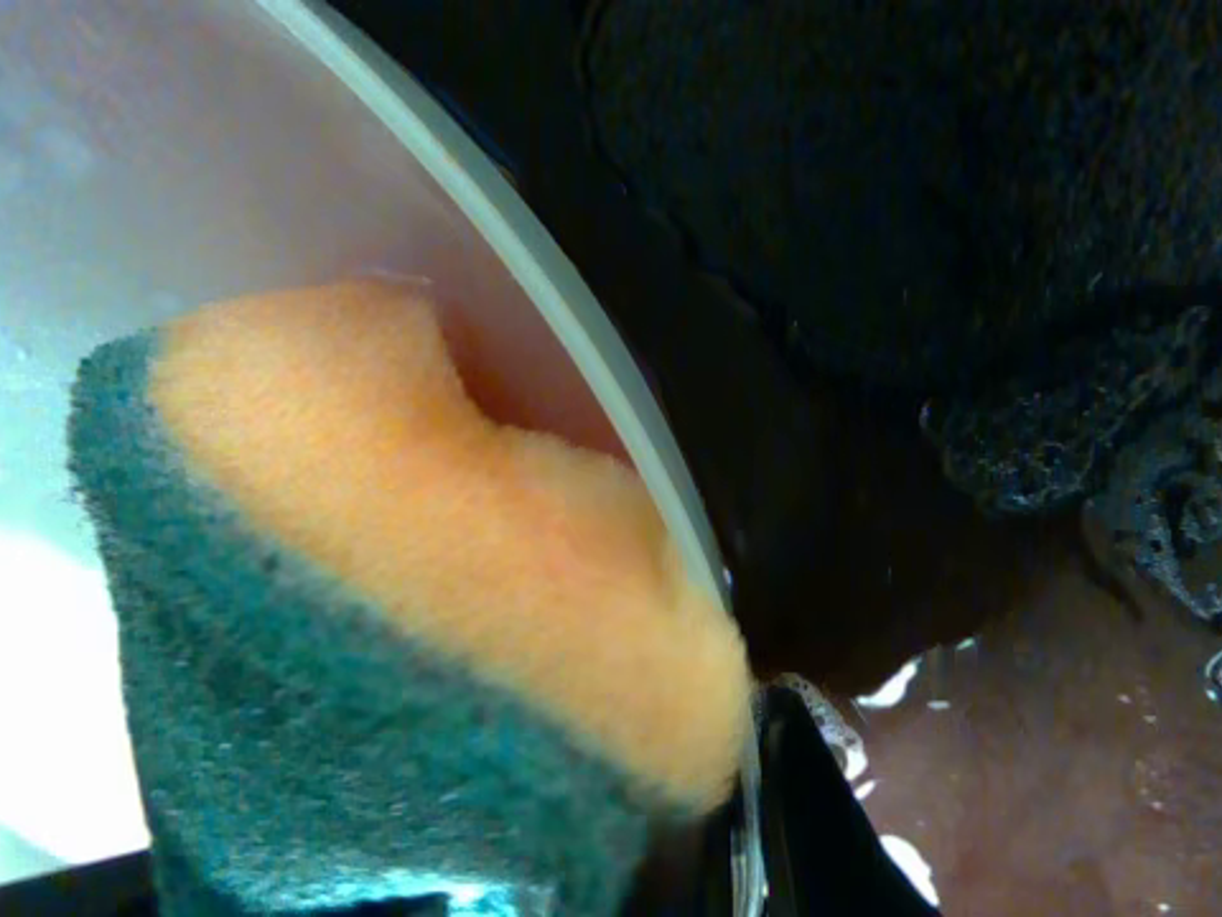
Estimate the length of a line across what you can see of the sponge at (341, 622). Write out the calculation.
True size ≈ 4.4 cm
Opposite edges: (123, 668), (676, 554)
Size in pixels = √((676 - 123)² + (668 - 554)²) = 565 px
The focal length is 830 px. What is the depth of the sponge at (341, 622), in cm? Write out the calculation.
Distance = focal length · true size / size in pixels = 830 · 4.4 / 565 = 6.5 cm
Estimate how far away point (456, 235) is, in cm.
7.5
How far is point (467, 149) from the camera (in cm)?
7.3
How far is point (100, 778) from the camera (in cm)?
13.5
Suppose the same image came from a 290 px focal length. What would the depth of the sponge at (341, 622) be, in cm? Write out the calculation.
Distance = focal length · true size / size in pixels = 290 · 4.4 / 565 = 2.3 cm
